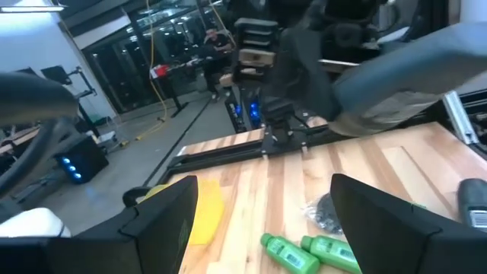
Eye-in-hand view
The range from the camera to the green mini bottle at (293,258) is 0.360 metres.
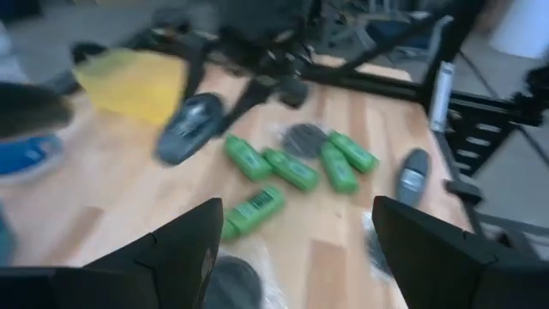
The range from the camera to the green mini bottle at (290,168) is 0.422 metres.
